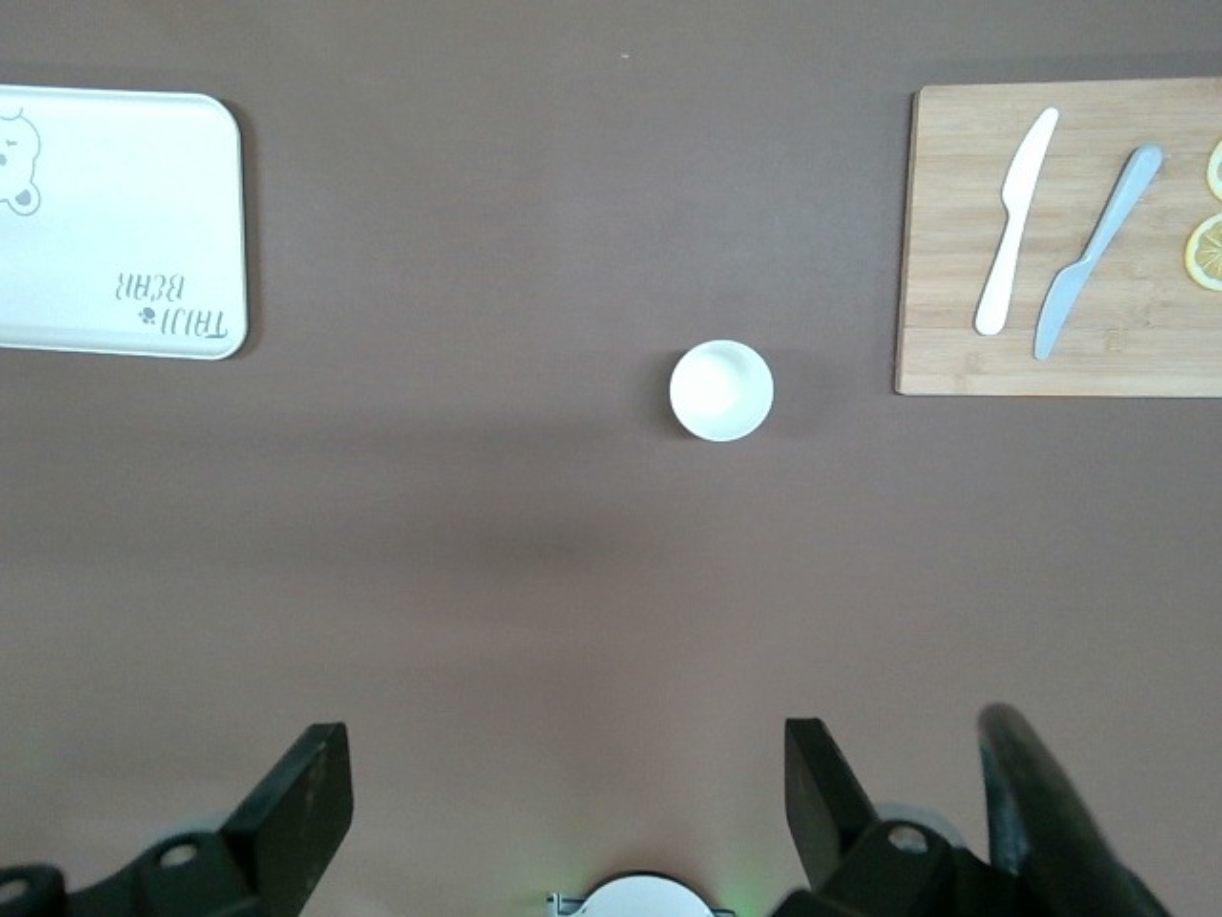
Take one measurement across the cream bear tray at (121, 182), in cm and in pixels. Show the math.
Physical size: about 22.0 cm
Edge pixels: (124, 92), (124, 352)
Size in the image = 352 - 92 = 260 px
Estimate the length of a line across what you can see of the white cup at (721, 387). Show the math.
Physical size: about 7.6 cm
Edge pixels: (721, 341), (721, 440)
Size in the image = 440 - 341 = 99 px
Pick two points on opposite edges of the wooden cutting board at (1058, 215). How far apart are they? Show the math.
Physical size: about 23.9 cm
Edge pixels: (1058, 83), (1058, 394)
Size in the image = 394 - 83 = 311 px
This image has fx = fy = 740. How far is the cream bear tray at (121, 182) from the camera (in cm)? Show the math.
Depth = focal length * physical size / size in the image = 740 * 22.0 / 260 = 62.6 cm
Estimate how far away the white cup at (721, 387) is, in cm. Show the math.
Depth = focal length * physical size / size in the image = 740 * 7.6 / 99 = 56.8 cm
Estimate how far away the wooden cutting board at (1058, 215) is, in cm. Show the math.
Depth = focal length * physical size / size in the image = 740 * 23.9 / 311 = 56.9 cm
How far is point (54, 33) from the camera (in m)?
0.620
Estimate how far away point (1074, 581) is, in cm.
64.4
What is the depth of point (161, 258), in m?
0.647
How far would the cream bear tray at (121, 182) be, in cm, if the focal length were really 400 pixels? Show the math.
Depth = focal length * physical size / size in the image = 400 * 22.0 / 260 = 33.8 cm
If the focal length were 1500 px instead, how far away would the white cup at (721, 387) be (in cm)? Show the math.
Depth = focal length * physical size / size in the image = 1500 * 7.6 / 99 = 115.2 cm
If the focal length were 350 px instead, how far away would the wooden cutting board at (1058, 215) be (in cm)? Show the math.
Depth = focal length * physical size / size in the image = 350 * 23.9 / 311 = 26.9 cm
